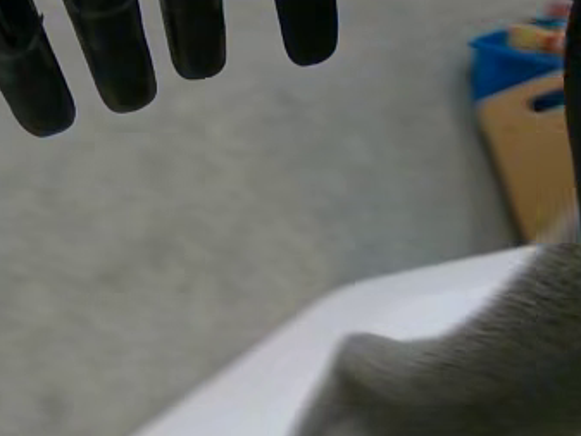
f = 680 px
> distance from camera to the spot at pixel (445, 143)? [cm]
126.3 cm
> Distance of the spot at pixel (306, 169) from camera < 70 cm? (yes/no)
No
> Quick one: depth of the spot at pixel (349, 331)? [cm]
73.6 cm
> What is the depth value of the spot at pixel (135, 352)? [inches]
28.1 in
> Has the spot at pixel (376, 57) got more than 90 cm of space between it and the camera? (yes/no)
Yes
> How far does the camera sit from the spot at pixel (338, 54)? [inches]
42.7 in
